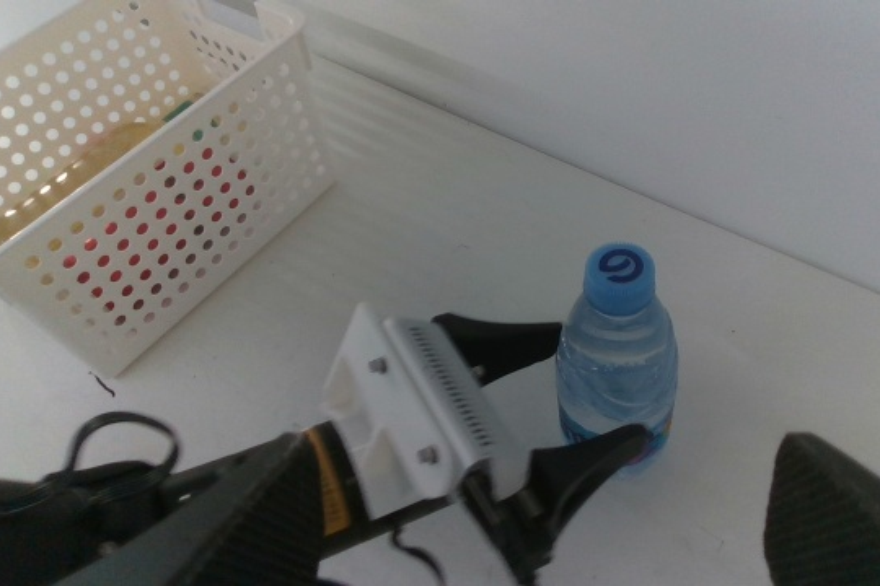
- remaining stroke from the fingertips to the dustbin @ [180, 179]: 36 centimetres
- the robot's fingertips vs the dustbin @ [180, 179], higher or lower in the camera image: Lower
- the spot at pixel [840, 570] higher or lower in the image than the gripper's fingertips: Lower
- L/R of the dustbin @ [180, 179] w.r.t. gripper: Left
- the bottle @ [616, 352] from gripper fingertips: 23 centimetres
